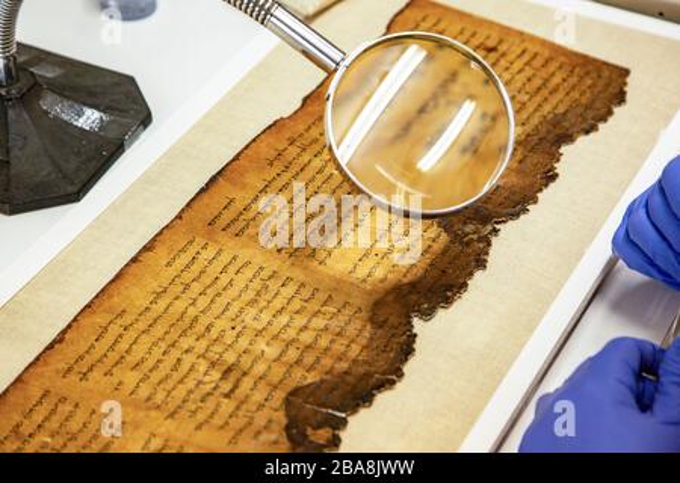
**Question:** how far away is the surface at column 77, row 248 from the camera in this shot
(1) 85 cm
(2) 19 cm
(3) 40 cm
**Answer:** 1

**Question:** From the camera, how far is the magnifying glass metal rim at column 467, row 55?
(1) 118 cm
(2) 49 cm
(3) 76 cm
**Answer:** 3

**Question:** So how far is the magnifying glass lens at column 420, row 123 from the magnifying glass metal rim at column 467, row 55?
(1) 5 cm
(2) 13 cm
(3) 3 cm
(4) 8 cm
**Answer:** 1

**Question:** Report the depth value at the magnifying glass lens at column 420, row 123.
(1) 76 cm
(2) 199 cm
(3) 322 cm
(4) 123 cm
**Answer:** 1

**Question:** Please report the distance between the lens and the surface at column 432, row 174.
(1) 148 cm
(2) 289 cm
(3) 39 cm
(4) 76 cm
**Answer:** 4

